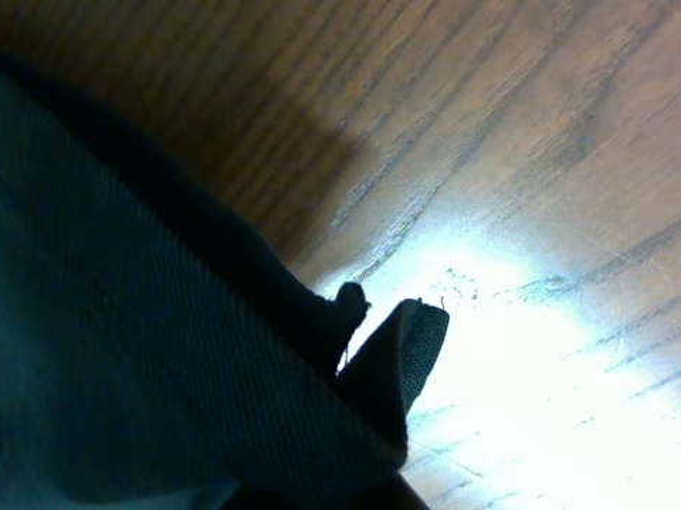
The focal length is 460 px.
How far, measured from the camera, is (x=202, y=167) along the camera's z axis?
0.415 feet

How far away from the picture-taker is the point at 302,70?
0.117 metres

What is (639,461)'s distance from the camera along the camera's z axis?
0.570 ft

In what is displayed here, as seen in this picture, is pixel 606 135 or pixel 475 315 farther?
pixel 475 315

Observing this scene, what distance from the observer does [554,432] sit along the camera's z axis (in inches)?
6.60

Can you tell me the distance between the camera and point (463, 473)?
174 mm

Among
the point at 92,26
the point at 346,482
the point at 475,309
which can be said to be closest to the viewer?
the point at 346,482

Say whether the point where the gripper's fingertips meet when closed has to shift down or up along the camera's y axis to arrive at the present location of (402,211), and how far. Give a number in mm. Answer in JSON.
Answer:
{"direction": "up", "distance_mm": 47}

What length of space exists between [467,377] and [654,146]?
8.8cm

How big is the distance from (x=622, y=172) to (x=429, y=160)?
0.054m

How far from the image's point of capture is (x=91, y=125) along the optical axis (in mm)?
116

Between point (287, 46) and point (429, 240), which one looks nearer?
point (287, 46)

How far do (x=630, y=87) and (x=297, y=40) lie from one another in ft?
0.286

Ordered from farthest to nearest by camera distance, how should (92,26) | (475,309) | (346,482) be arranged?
1. (475,309)
2. (92,26)
3. (346,482)

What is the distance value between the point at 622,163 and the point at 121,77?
0.137 m

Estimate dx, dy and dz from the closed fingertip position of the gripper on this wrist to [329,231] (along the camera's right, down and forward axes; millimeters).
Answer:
(1, -41, 40)

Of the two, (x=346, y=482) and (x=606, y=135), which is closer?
(x=346, y=482)

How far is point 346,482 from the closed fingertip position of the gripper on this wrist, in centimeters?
3.5

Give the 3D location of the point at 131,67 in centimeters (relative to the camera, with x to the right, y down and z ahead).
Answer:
(-5.4, -4.9, 11.6)

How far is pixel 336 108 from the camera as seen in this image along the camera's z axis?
0.399ft

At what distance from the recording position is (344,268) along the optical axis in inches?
5.50

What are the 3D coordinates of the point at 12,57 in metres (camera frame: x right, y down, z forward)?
(-0.085, -0.051, 0.114)

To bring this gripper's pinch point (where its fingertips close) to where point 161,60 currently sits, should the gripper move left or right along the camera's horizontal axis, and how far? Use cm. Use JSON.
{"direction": "left", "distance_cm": 4.1}

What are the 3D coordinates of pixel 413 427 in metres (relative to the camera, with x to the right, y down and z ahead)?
(0.026, 0.061, 0.165)

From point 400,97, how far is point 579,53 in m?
0.046

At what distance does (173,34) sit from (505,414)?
0.518 ft

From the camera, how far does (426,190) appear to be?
0.131 metres
